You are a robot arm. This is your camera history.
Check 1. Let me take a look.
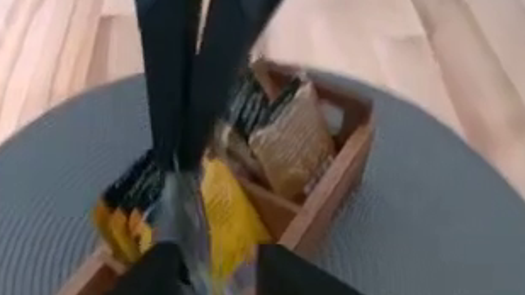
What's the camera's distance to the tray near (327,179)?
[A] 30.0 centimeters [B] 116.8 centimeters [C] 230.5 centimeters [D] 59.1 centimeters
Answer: [A]
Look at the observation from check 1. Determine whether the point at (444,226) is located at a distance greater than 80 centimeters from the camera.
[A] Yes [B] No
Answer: [B]
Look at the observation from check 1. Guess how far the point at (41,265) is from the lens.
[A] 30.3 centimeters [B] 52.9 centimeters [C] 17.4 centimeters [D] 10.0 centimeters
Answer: [A]
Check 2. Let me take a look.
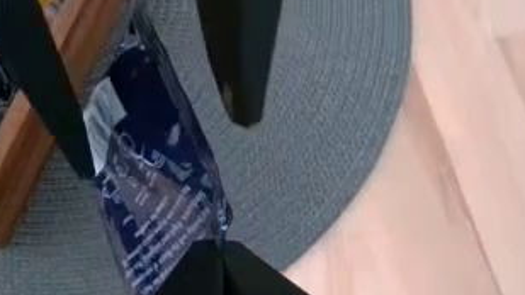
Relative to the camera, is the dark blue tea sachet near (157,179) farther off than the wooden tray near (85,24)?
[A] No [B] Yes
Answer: [A]
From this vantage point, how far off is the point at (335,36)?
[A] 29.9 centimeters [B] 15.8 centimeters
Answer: [A]
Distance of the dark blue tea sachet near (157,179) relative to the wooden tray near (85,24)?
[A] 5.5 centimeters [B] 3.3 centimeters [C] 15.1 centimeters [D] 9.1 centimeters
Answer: [C]
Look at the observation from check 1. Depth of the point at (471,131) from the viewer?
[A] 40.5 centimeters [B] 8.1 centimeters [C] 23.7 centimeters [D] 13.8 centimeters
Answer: [A]
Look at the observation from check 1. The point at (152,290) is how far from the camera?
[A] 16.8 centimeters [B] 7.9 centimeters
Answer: [B]
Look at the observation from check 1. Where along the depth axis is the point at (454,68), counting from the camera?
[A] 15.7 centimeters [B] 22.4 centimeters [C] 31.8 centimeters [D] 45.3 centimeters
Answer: [D]
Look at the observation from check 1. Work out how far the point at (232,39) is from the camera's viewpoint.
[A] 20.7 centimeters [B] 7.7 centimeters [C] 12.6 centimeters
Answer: [C]
